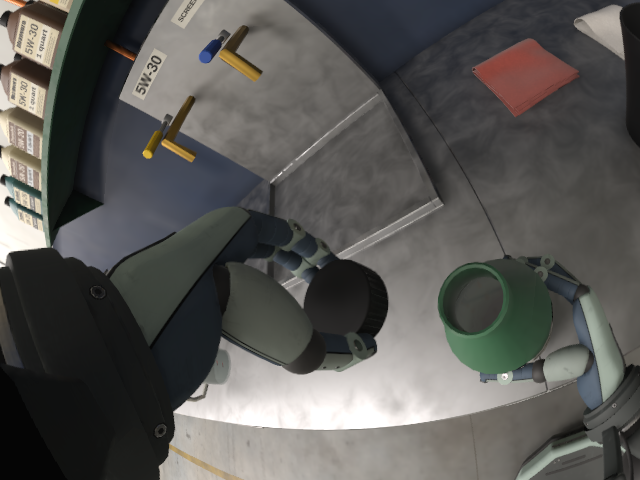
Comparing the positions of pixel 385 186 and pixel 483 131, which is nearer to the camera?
pixel 483 131

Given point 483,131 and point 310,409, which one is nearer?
point 483,131

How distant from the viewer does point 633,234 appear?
163mm

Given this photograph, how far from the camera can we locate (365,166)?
0.520 m

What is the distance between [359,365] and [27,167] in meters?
0.919

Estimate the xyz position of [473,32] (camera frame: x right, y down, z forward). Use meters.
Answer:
(0.343, -0.463, 0.427)

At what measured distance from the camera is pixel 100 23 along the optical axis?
290mm

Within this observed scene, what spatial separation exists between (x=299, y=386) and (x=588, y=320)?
0.440m

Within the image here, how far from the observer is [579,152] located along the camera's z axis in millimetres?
234

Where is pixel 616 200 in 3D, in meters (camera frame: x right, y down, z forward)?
(0.347, -0.046, 0.187)

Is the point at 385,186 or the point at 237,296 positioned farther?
the point at 385,186

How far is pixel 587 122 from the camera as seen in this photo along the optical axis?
0.228 meters

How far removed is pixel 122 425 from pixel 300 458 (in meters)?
1.881

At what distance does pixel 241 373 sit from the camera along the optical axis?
0.575 m

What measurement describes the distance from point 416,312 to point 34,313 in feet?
1.234

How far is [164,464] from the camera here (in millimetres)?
2676

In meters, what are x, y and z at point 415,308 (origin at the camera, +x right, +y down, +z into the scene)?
(0.129, 0.093, 0.351)

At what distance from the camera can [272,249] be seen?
6.17 inches

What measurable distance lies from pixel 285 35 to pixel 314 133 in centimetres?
25.6

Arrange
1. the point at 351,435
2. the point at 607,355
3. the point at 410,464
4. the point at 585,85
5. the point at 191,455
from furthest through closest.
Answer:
the point at 191,455
the point at 351,435
the point at 410,464
the point at 585,85
the point at 607,355

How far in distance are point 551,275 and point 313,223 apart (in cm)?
46.0

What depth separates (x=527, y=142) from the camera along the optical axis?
0.977ft

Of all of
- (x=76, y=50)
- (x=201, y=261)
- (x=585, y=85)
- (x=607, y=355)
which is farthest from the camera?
(x=76, y=50)
